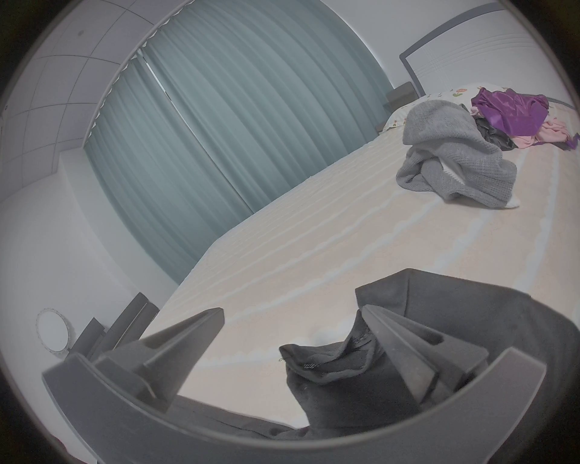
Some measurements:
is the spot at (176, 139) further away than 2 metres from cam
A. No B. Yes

A.

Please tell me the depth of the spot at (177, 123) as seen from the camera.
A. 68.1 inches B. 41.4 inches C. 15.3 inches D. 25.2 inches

B.

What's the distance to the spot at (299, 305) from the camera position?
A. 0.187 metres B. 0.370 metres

A.

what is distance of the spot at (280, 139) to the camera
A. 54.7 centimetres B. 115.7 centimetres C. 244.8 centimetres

B.

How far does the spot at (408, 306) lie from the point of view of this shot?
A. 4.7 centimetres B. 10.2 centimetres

B.

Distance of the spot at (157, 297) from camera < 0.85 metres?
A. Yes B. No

B.

